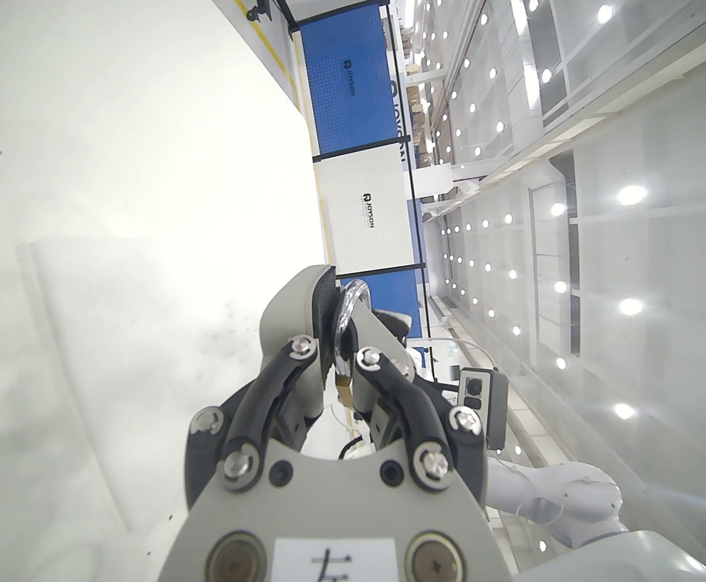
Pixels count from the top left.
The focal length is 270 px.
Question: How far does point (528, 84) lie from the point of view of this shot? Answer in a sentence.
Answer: Looking through the camera, point (528, 84) is about 16.4 ft away.

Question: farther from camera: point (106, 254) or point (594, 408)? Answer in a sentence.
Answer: Of point (106, 254) and point (594, 408), the one with the larger depth is point (594, 408).

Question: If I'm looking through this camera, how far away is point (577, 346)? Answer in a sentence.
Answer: Point (577, 346) has a depth from the camera of 17.7 ft.

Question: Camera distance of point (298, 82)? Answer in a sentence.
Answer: From the lens, point (298, 82) is about 9.7 ft away.

